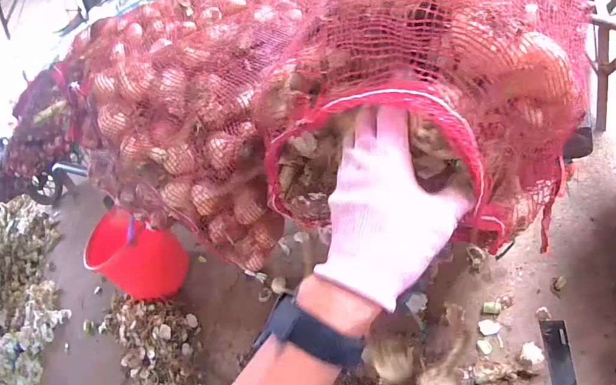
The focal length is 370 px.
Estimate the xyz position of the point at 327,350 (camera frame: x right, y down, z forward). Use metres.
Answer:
(0.008, 0.093, 0.206)

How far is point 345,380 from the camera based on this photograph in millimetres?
695

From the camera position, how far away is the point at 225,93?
457mm

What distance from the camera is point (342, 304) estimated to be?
0.205m

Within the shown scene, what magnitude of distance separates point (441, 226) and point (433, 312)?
0.577 meters

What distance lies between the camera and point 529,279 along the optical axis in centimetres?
67.1

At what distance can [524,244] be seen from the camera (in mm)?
746

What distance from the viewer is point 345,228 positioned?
22.9 cm

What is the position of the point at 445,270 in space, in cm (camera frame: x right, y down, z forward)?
(30.6, 17.8, 77.8)

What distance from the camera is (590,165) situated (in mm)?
848

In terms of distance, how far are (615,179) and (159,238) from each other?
129.3 cm

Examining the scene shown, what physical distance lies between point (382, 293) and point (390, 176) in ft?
0.232

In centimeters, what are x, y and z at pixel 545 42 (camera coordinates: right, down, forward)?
(15.6, -11.2, 20.4)

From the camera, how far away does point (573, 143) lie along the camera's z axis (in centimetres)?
30.2

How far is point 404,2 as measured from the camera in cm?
25.6
